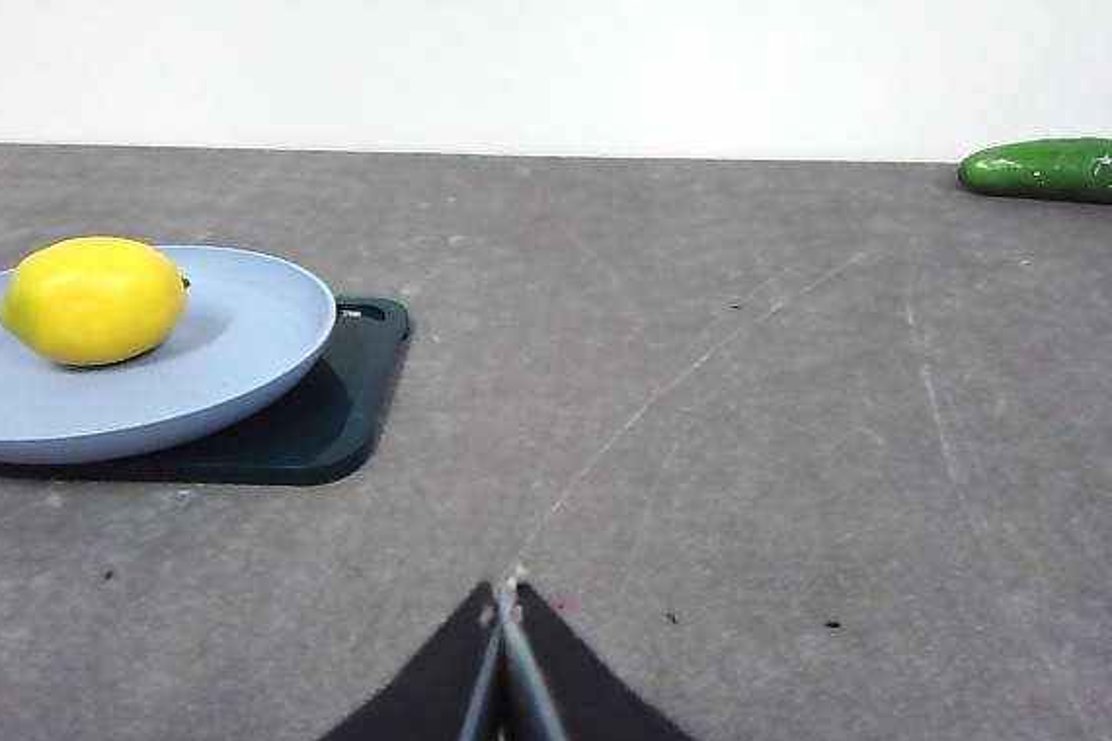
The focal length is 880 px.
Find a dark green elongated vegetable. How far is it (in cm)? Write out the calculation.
Position in the image: (1038, 164)
Edges: (1033, 141), (1033, 197)
Span in the image = 197 - 141 = 56 px
Real span ≈ 4.1 cm
Distance from the camera = focal length × real span / span in the image = 880 × 4.1 / 56 = 64.4 cm
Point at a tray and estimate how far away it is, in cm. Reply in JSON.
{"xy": [350, 389], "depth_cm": 40.4}
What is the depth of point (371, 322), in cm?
46.5
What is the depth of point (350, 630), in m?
0.289
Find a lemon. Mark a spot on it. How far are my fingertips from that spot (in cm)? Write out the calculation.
Where the fingertips would meet: pixel (510, 645), depth ≈ 12.3 cm
Lemon: pixel (94, 301), depth ≈ 38.1 cm
Ahead = object depth - fingertip depth = 38.1 - 12.3 = 25.8 cm
Right of the fingertips ≈ -17.7 cm
Down from the fingertips ≈ -8.7 cm
Straight-line distance = √(ahead² + right² + down²) = √(25.8² + (-17.7)² + (-8.7)²) = 32.5 cm
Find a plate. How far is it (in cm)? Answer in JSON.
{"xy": [235, 367], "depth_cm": 41.3}
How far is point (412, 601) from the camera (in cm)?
30.1
